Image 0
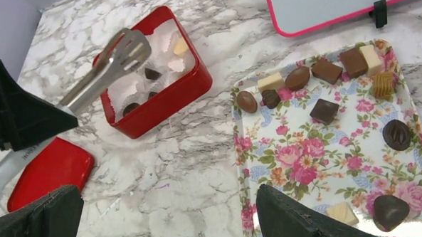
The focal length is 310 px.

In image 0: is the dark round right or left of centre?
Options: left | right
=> right
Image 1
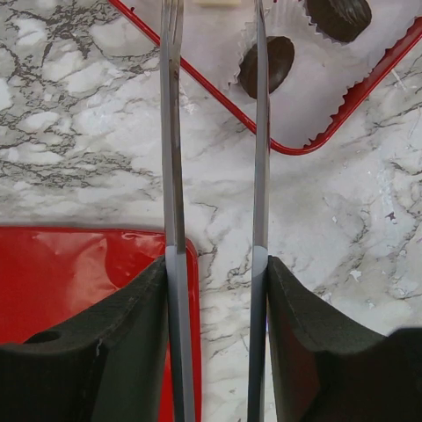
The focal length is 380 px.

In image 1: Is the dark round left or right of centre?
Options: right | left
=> right
